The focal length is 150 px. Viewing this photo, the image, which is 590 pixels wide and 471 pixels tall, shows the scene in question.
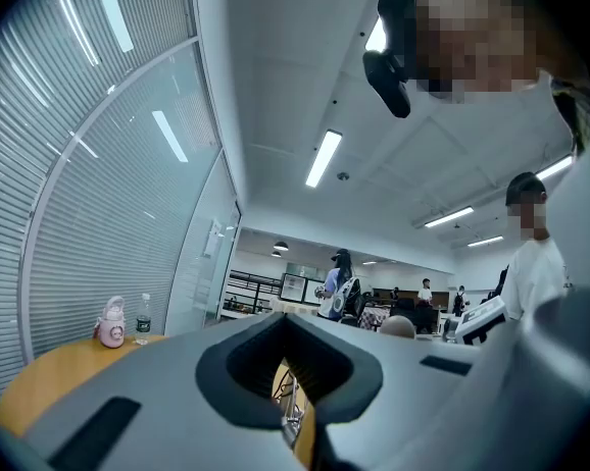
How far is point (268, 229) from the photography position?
361.9 centimetres

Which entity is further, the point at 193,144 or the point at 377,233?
the point at 377,233

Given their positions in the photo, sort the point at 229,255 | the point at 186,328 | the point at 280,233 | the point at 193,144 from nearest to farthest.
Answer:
the point at 193,144
the point at 186,328
the point at 229,255
the point at 280,233

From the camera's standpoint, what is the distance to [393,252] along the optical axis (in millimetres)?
4281

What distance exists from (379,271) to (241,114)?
6.034 m

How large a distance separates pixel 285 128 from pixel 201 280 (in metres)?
2.843

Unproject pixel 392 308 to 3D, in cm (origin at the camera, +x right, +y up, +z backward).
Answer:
(176.9, -129.2, -237.4)

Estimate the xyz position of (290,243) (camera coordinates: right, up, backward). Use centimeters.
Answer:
(-14.7, -24.8, -495.5)

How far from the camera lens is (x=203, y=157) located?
1.163 metres

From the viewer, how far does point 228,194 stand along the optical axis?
2.118 meters

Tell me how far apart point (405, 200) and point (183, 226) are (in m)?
4.985

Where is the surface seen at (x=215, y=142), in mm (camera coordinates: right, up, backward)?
(-772, 943, -1292)

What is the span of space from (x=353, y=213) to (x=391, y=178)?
4.493ft

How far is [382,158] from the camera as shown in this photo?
9.340 ft

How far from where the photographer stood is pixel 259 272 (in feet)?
15.244

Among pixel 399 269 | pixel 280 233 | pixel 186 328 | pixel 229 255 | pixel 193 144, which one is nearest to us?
pixel 193 144

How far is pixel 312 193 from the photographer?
413.2 cm

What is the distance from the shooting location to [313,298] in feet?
8.935

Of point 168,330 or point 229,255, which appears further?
point 229,255

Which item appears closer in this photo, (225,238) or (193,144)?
(193,144)

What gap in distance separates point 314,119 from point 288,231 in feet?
7.944

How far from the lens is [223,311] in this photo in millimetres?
3093

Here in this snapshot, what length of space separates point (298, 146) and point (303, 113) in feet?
2.338
